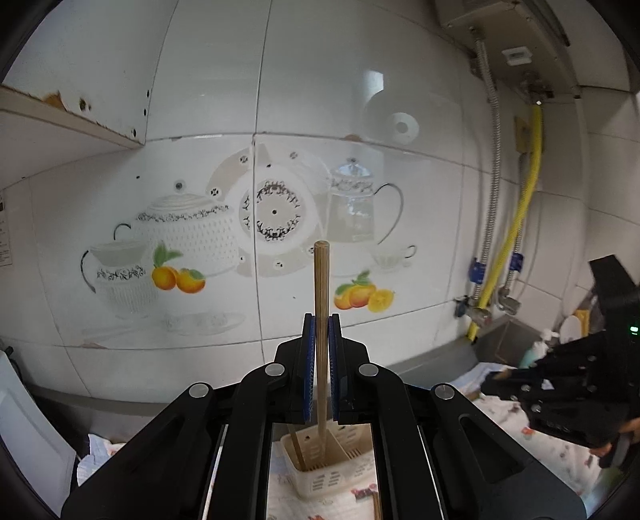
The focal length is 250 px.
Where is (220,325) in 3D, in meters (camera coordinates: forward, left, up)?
(0.278, 0.127, -0.083)

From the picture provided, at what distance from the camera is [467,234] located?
1.282ft

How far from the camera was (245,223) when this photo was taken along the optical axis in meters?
0.257

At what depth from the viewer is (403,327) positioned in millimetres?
393

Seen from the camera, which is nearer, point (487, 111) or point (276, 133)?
point (276, 133)

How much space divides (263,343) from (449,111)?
451 mm

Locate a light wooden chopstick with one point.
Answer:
(321, 288)

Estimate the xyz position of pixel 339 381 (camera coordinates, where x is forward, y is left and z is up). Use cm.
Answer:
(7.7, -0.6, -4.2)

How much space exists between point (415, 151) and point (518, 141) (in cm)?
36.5

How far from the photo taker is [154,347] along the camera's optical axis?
251 mm

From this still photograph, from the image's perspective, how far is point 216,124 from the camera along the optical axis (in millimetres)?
214

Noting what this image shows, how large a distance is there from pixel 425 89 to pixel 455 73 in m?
0.104

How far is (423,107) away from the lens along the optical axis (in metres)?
0.292

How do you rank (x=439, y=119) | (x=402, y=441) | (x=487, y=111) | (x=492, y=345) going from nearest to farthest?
(x=402, y=441)
(x=439, y=119)
(x=487, y=111)
(x=492, y=345)

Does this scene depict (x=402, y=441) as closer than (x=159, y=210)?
Yes

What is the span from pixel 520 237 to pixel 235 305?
21.96 inches

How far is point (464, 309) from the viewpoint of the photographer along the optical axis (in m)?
0.428

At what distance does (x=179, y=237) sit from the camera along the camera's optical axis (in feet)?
0.765
